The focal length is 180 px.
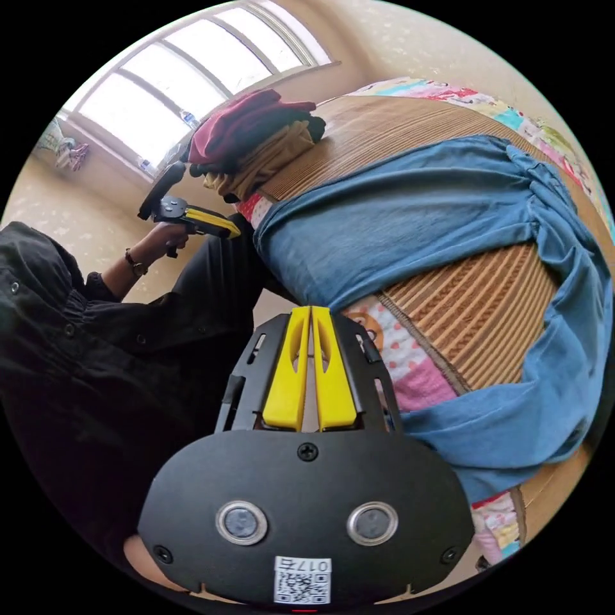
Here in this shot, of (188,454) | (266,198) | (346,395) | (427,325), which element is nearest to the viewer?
(188,454)

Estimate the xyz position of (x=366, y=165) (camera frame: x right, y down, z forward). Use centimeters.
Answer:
(10.6, -26.5, 24.5)

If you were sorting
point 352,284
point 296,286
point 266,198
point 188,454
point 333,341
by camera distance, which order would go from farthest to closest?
1. point 266,198
2. point 296,286
3. point 352,284
4. point 333,341
5. point 188,454

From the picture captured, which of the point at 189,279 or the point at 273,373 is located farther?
the point at 189,279

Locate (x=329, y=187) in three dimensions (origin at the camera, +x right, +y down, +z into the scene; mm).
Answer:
(38, -220, 266)

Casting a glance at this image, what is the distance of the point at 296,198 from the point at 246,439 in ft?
1.129

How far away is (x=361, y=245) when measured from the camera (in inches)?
7.89

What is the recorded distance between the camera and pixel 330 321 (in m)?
0.106

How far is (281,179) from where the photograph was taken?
1.165 feet

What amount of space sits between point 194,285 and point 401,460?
437 millimetres

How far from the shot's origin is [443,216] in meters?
0.166

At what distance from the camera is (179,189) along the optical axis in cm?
94.5

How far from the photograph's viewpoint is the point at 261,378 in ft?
0.236

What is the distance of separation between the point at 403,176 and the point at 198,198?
1493 mm

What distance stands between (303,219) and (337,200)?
0.209ft

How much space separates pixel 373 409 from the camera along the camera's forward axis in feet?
0.199

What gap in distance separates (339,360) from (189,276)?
16.75 inches

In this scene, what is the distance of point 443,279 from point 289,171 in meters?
0.416

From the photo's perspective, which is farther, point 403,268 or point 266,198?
point 266,198

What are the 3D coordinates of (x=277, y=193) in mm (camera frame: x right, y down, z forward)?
(-65, -261, 336)

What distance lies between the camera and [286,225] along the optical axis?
282 millimetres

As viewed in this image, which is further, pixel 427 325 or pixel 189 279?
pixel 189 279

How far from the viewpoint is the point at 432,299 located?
154 millimetres
